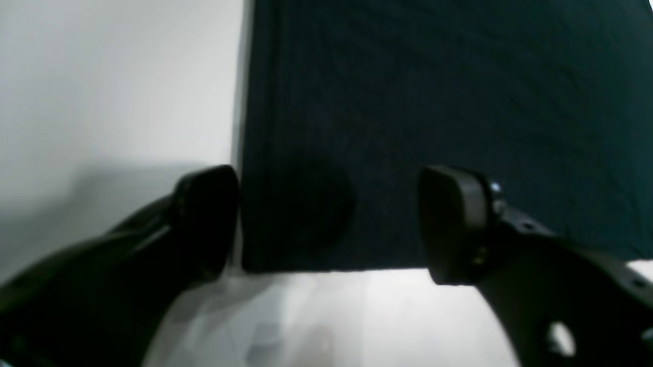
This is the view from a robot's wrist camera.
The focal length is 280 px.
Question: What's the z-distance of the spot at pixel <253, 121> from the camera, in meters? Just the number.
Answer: 0.137

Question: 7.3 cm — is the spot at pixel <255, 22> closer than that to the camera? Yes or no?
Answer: No

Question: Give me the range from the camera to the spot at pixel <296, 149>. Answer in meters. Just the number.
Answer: 0.129

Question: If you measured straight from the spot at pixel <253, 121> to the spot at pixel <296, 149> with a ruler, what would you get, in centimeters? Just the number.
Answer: 2.8

